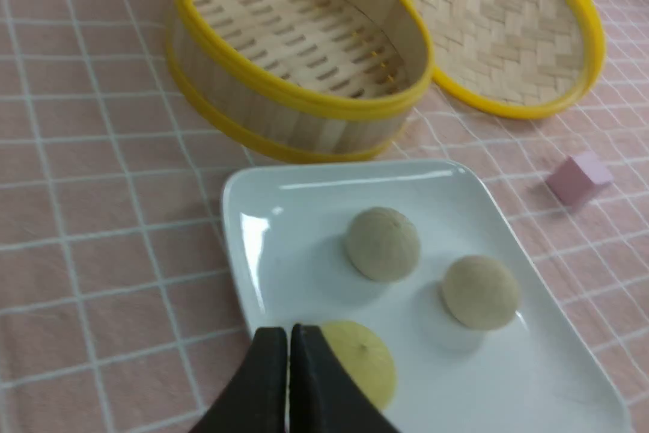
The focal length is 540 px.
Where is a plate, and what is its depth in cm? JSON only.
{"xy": [252, 198], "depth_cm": 37.6}
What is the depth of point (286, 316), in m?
0.337
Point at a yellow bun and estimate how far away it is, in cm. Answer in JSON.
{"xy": [364, 361], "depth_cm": 29.3}
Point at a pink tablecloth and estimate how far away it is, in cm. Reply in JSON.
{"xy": [29, 210], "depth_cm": 34.0}
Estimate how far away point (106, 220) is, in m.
0.352
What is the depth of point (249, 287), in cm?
33.5
